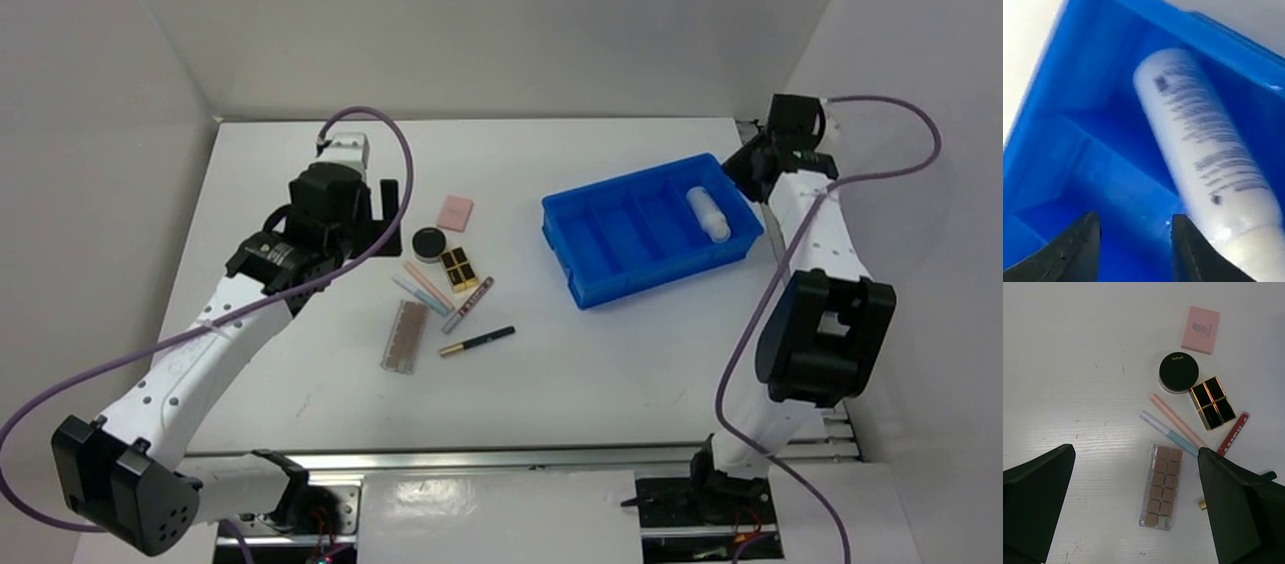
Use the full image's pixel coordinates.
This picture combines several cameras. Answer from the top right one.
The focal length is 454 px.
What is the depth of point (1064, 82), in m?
0.285
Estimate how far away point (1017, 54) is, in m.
0.377
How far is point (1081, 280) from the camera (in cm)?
12.7
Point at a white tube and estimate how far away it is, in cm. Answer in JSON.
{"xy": [1216, 152], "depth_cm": 23.1}
